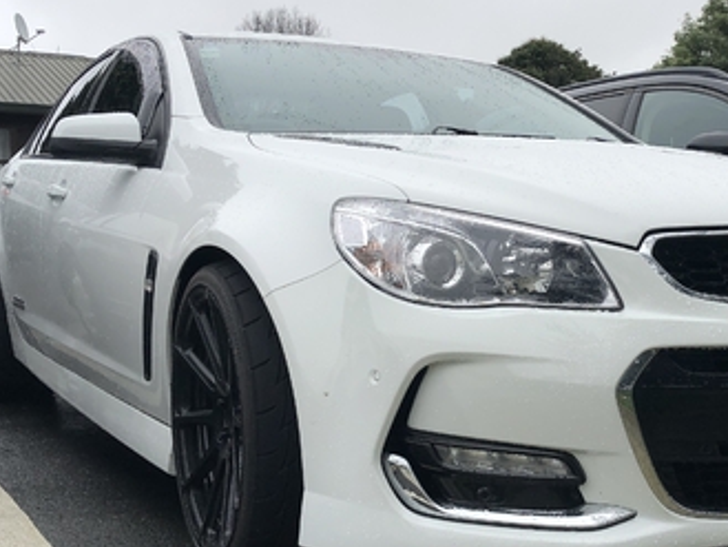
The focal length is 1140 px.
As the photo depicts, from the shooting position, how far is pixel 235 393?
8.45 feet

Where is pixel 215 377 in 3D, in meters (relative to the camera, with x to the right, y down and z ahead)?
(-0.34, 0.24, 2.68)

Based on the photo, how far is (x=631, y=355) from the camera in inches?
83.7

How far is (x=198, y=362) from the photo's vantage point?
277 centimetres

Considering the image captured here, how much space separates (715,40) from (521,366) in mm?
46012

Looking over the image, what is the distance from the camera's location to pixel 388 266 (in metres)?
2.26

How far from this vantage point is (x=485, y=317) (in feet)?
7.07

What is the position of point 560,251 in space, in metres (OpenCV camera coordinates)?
(0.39, -0.04, 2.22)

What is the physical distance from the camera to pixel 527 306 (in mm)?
2162

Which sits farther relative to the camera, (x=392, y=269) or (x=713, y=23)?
(x=713, y=23)

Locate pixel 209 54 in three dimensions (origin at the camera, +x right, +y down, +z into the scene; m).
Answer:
(-0.47, -0.67, 3.58)

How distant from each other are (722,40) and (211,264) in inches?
1791

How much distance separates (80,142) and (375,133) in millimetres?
848

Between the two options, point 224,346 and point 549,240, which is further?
point 224,346

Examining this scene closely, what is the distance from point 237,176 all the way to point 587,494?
3.80 feet

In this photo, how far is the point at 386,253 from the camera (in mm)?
2274

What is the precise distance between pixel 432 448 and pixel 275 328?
0.46 m

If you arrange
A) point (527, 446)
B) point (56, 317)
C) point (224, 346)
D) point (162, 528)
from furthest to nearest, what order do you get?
point (56, 317) → point (162, 528) → point (224, 346) → point (527, 446)

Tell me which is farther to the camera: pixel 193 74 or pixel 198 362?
pixel 193 74

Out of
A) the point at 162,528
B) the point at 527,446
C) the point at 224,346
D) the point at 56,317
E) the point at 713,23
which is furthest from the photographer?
the point at 713,23

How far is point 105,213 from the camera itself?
3512 millimetres

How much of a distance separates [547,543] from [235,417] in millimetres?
799

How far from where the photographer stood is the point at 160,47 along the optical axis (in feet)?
12.2
